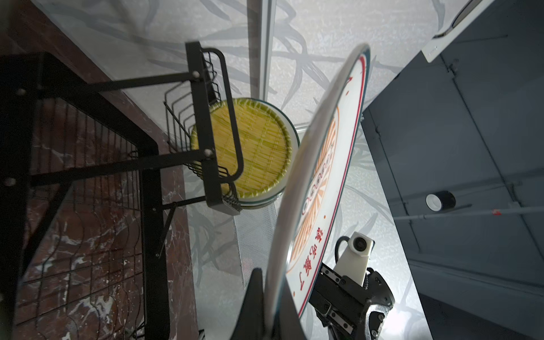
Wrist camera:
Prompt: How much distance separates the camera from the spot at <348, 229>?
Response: 90.8 cm.

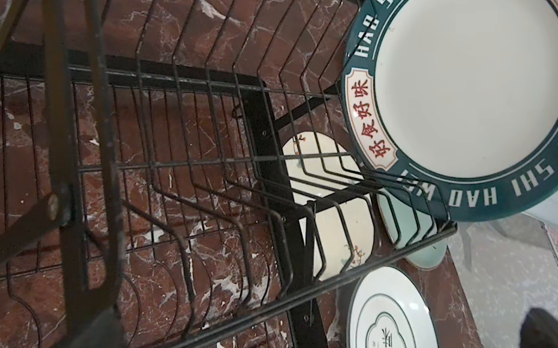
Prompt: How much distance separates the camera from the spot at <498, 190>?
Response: 27.1 cm.

